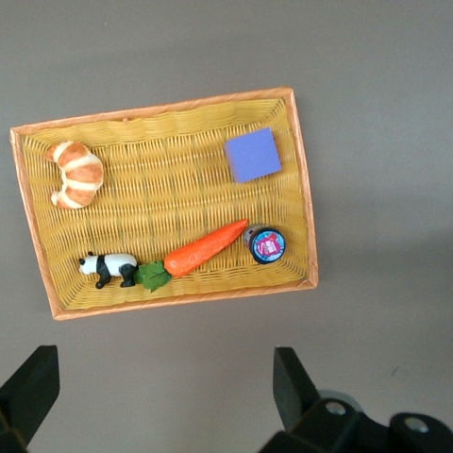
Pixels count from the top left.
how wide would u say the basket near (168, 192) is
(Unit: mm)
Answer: ~280 millimetres.
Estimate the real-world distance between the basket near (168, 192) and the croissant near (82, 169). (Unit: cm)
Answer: ~13.3 centimetres.
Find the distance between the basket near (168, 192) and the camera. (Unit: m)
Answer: ~0.569 metres.
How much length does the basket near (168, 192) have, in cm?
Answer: ~39.9 centimetres.
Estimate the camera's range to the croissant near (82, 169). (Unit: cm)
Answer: ~52.0 centimetres.
